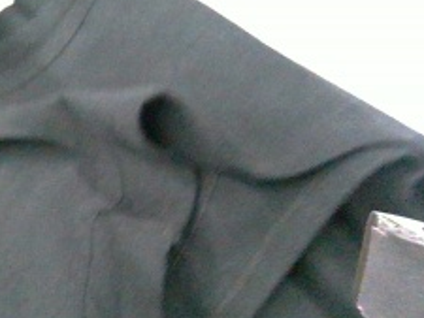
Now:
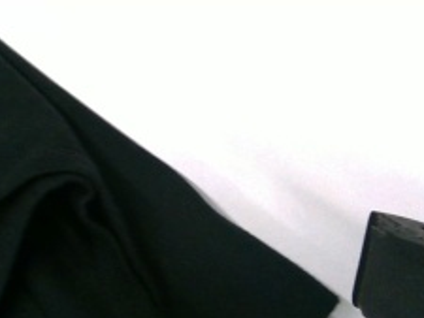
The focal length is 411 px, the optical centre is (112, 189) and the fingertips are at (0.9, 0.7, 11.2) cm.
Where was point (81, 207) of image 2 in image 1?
[409, 183]
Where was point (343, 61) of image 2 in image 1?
out of view
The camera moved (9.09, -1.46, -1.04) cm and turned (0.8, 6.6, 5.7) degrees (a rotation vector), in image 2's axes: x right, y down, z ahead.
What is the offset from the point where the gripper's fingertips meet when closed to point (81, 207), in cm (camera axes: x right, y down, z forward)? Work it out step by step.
In image 1: (409, 183)
Lens distortion: small
With the camera's turn undone = (409, 183) rotated by (-0.8, -6.6, -5.7) degrees = (341, 164)
Parallax in x = 341 − 81 = 260 px
Pixels from centre = 341 − 112 = 229 px
Depth = (focal length × move right − pixels from centre × move ahead) / parallax = (411 × 9.09 − 229 × (-1.04)) / 260 = (3735.99 − (-238.16)) / 260 = 3974.15 / 260 = 15.3 cm
Right of the camera = (x − centre x) × depth / focal length = (81 − 112) × 15.3 / 411 = -1.2 cm
Down from the camera = (y − centre y) × depth / focal length = (207 − 189) × 15.3 / 411 = 0.7 cm
From the fingertips = (right, down, depth) − fingertips = (-1.2, 0.7, 15.3) − (0.9, 0.7, 11.2) = (-2.1, 0.0, 4.1) cm
Is that point where the fingertips would close? no
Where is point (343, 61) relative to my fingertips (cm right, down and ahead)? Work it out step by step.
In image 1: out of view, so can't triangulate
Estimated depth ≈ 19.3 cm
Right of the camera ≈ 11.0 cm
Down from the camera ≈ -6.1 cm
From the fingertips = (right, down, depth) − fingertips = (11.0, -6.1, 19.3) − (0.9, 0.7, 11.2) = (10.1, -6.8, 8.1) cm
Is that point where the fingertips would close? no
